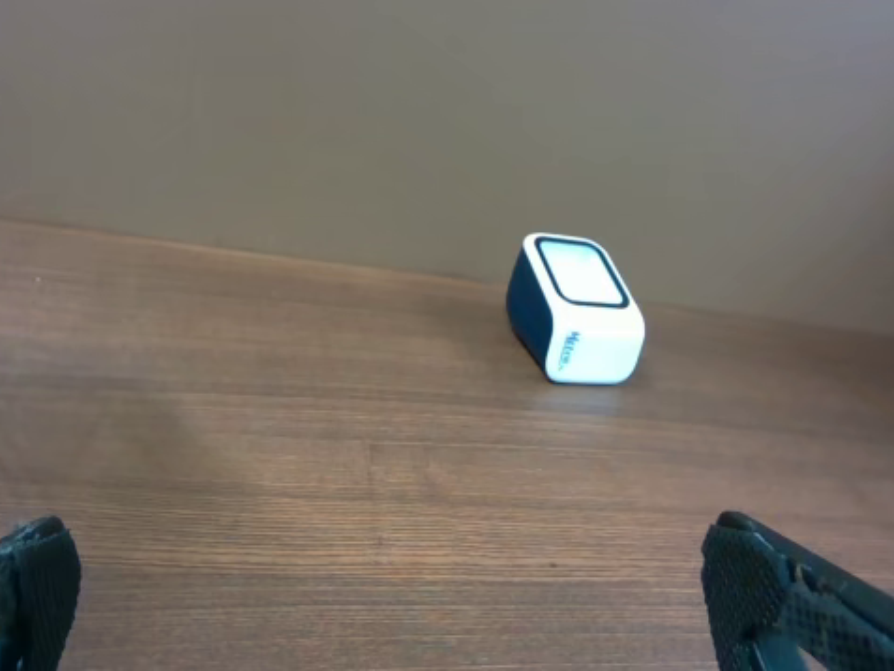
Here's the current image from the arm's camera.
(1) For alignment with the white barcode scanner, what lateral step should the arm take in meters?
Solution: right: 0.145 m
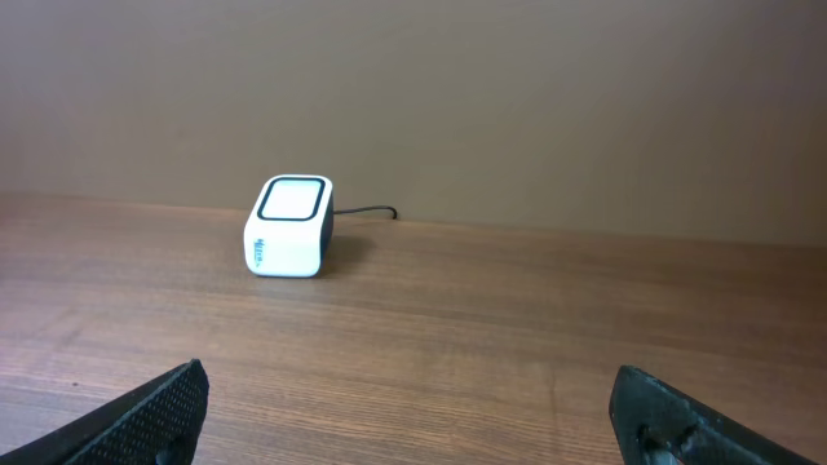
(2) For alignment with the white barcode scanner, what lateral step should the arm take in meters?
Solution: left: 0.141 m
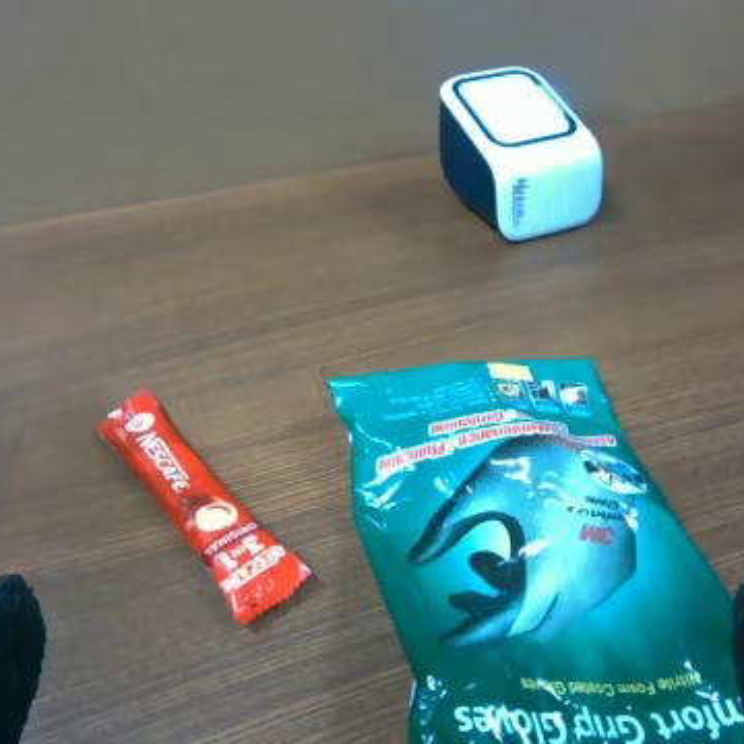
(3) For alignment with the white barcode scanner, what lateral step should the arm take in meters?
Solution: right: 0.090 m
